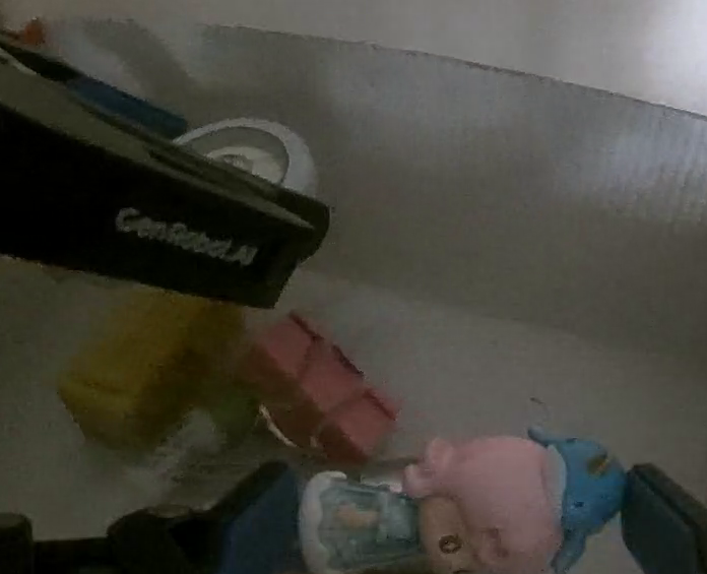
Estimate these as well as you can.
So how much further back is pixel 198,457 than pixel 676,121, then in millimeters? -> 33
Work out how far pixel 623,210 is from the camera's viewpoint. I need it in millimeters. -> 239
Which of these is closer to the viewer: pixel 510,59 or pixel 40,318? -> pixel 40,318
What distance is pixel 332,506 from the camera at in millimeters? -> 138
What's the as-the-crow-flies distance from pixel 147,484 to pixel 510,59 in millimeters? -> 972
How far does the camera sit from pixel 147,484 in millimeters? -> 242
